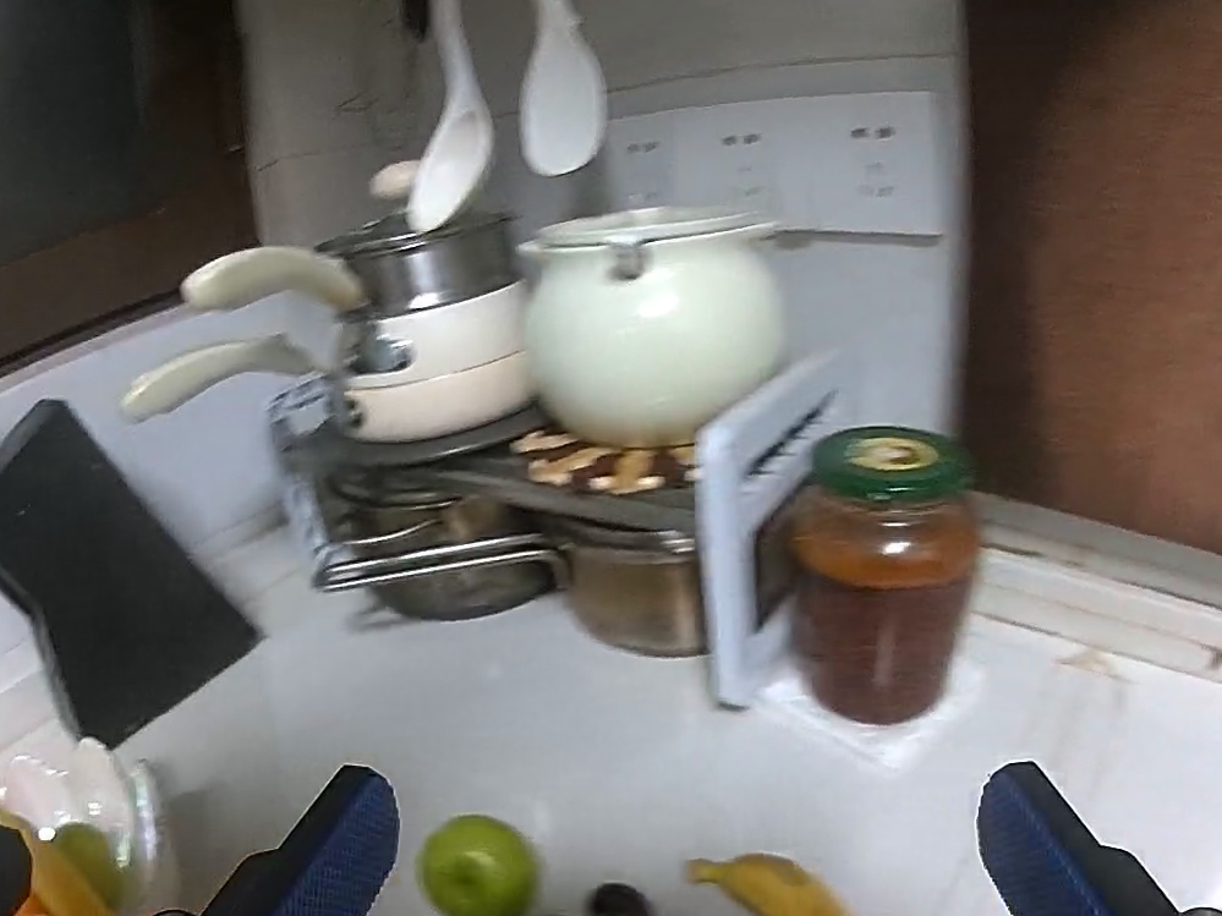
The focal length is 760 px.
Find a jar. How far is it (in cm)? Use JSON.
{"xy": [882, 533], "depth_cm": 34.6}
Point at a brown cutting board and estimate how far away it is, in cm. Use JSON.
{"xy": [1195, 92], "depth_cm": 25.3}
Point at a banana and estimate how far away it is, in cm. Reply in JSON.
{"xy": [794, 903], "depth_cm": 27.8}
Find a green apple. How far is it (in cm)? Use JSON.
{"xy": [475, 865], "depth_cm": 28.3}
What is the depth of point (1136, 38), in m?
0.257
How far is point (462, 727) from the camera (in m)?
0.425
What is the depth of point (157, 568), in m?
0.418
